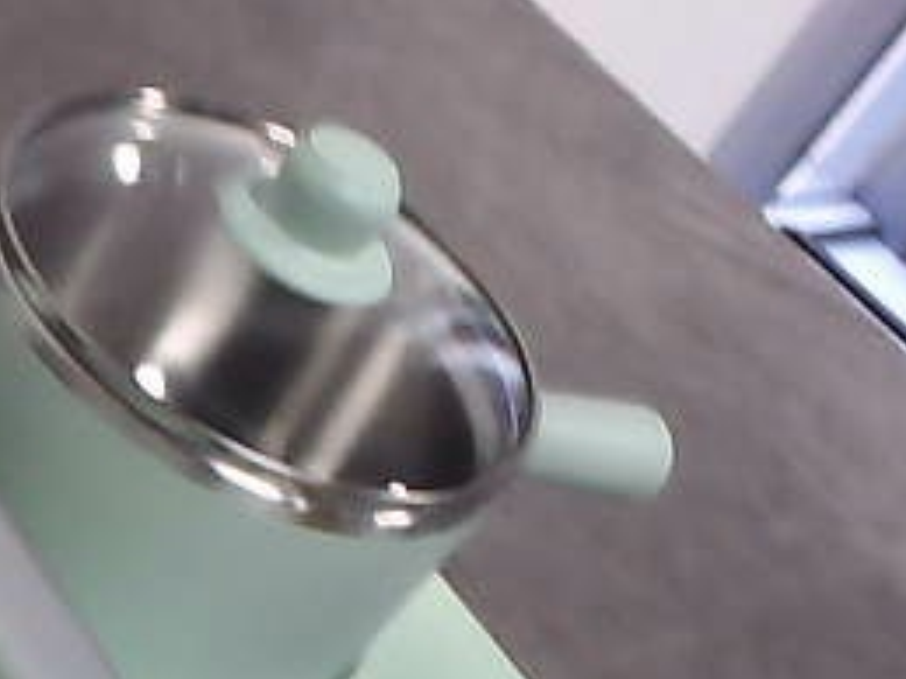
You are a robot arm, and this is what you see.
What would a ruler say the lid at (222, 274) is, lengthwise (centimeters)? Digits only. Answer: 15.5
